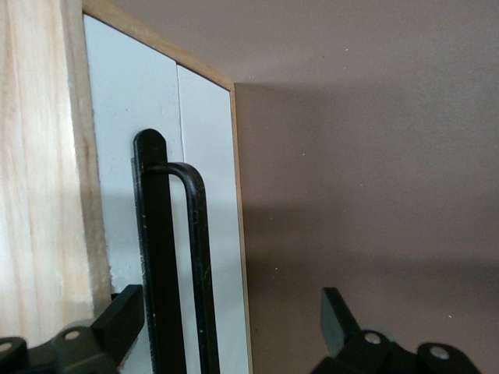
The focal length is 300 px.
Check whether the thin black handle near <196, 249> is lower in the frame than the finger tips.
no
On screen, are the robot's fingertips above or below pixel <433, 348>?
above
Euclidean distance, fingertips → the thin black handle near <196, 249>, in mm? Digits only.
36
